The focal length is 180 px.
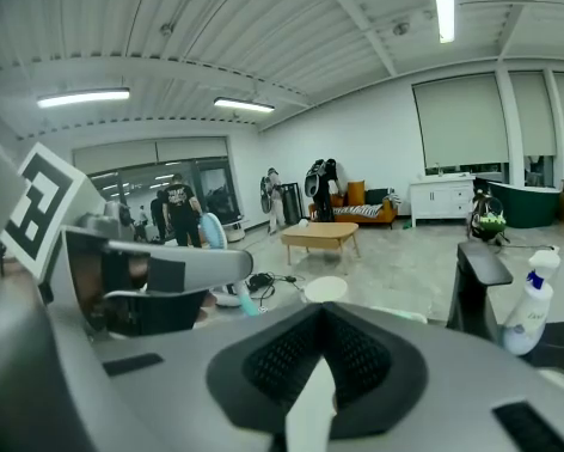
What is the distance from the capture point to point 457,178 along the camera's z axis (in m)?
1.825

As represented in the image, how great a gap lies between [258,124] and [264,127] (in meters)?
0.261

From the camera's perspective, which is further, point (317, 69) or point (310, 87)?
point (310, 87)

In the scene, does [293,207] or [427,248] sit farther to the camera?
[293,207]

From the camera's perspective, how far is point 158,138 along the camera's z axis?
352.0 cm

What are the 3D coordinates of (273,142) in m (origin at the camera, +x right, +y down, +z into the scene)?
(-0.305, -2.299, 4.787)

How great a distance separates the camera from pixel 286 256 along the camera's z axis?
9.008 ft

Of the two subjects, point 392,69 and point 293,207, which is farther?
point 293,207

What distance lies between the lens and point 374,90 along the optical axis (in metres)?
2.681

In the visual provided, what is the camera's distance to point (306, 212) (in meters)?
4.675

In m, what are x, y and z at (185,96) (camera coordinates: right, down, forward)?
(-1.811, -2.233, 2.699)

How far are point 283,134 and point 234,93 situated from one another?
1768 mm

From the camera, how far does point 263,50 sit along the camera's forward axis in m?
1.859

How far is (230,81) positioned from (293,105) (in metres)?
1.980

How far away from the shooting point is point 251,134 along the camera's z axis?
4.795 metres

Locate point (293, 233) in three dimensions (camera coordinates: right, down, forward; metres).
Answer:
(0.133, 0.094, 2.164)

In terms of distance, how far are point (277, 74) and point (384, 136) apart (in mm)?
2267

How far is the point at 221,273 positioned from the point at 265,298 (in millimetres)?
1813

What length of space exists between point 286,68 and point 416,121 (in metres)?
2.475

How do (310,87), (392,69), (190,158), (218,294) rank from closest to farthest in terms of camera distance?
1. (218,294)
2. (392,69)
3. (310,87)
4. (190,158)

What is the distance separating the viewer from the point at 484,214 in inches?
45.94

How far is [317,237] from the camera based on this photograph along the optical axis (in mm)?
1900

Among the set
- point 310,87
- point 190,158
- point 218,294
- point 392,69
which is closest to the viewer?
point 218,294
